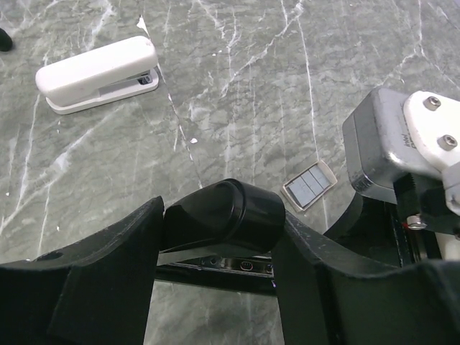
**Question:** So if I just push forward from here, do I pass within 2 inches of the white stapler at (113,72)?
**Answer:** no

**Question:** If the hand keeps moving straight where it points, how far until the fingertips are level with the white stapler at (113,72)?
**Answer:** Around 14.5 centimetres forward.

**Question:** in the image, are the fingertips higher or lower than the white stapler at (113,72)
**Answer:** The fingertips are lower in the image.

